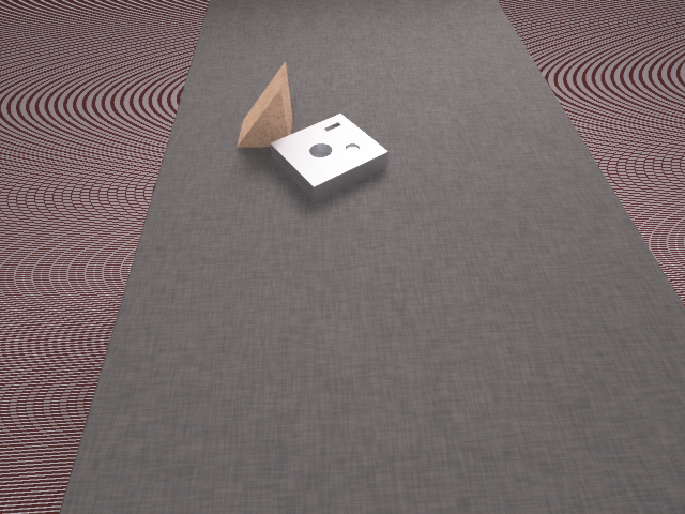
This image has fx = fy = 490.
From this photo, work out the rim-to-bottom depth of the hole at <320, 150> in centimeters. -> 1.3
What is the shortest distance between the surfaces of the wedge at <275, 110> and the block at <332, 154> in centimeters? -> 0.8
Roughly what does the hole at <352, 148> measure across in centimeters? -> 1.8
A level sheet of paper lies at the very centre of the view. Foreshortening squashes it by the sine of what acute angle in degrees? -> 50
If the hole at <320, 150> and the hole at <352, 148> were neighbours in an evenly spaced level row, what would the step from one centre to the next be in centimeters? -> 3.7
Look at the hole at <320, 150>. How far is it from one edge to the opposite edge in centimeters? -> 2.7
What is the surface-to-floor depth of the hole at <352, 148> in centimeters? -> 0.5
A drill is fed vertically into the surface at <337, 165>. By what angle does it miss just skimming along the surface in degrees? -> 90
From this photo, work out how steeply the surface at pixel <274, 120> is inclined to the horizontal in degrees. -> 90
